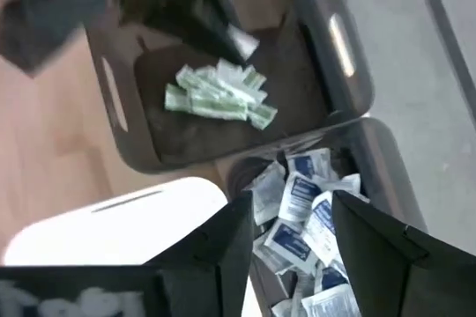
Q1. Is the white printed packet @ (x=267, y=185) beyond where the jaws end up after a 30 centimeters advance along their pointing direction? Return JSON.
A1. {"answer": false}

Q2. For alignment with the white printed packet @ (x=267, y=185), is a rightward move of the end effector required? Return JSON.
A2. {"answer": false}

